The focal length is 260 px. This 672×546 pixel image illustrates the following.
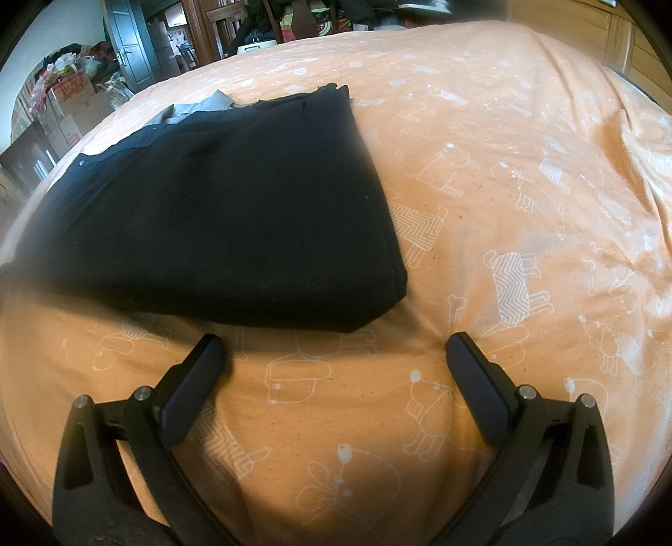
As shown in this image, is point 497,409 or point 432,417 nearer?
point 497,409

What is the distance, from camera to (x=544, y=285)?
111 millimetres

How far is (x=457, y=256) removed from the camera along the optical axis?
126 mm

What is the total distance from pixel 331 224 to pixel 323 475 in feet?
0.34

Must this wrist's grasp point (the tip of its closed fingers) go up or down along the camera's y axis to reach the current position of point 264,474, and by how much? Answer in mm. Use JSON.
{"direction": "down", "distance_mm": 44}

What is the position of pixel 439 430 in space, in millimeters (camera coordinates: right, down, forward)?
(41, 63, 84)

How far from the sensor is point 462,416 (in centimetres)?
8.5

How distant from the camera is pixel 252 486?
7.5 cm

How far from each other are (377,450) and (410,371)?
35 millimetres

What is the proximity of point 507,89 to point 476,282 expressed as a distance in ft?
1.39

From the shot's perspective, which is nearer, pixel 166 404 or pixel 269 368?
pixel 166 404

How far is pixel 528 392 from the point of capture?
61 millimetres

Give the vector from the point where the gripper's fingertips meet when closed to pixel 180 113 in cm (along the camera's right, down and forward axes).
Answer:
(-24.9, -29.3, 18.3)

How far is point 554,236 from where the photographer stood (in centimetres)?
12.5

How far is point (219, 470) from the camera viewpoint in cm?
7.7

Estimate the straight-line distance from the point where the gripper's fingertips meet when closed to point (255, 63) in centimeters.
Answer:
80.8

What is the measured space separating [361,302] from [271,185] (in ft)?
0.25

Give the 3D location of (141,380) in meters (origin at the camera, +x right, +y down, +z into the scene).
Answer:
(-0.100, 0.056, 0.100)

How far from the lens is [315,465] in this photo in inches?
3.20

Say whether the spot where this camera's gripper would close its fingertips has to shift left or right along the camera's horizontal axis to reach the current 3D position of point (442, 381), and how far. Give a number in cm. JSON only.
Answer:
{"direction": "right", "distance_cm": 4.4}

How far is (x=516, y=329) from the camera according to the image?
0.10 metres

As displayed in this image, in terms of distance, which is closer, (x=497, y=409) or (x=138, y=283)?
(x=497, y=409)

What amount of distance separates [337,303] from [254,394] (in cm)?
5.5

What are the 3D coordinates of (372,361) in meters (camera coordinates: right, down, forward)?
(0.016, 0.038, 0.104)

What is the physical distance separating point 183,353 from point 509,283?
0.555 feet
